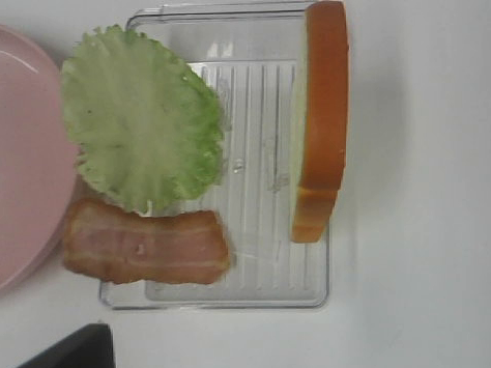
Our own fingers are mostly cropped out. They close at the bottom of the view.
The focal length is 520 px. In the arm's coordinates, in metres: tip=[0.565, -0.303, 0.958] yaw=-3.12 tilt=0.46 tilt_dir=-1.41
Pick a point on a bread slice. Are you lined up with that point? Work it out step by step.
Bread slice: at (320, 78)
Spot straight below the gripper: (327, 307)
Offset right in the image: about -0.001 m
Offset up in the image: about 0.102 m
Image right, in the arm's axes = (cos(yaw), sin(yaw)) = (cos(-3.12), sin(-3.12)) = (-1.000, -0.022)
Image up, in the arm's axes = (-sin(yaw), cos(yaw)) = (0.022, -1.000)
Move = offset right * image right + offset up * image up = -0.001 * (-1.000, -0.022) + 0.102 * (0.022, -1.000) = (0.003, -0.102) m
Goal = tip + move = (0.565, -0.303) + (0.003, -0.102) = (0.568, -0.405) m
Length of the move = sqrt(0.003^2 + (-0.102)^2) = 0.102 m
Lined up (within 0.02 m)? 0.102 >= 0.02, so no
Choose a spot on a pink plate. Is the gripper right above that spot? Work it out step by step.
Pink plate: at (28, 156)
Spot straight below the gripper: (327, 307)
Offset right in the image: about -0.203 m
Offset up in the image: about 0.101 m
Image right, in the arm's axes = (cos(yaw), sin(yaw)) = (cos(-3.12), sin(-3.12)) = (-1.000, -0.022)
Image up, in the arm's axes = (-sin(yaw), cos(yaw)) = (0.022, -1.000)
Move = offset right * image right + offset up * image up = -0.203 * (-1.000, -0.022) + 0.101 * (0.022, -1.000) = (0.205, -0.097) m
Goal = tip + move = (0.565, -0.303) + (0.205, -0.097) = (0.770, -0.400) m
Length of the move = sqrt(0.205^2 + (-0.097)^2) = 0.227 m
Lined up (within 0.02 m)? 0.227 >= 0.02, so no
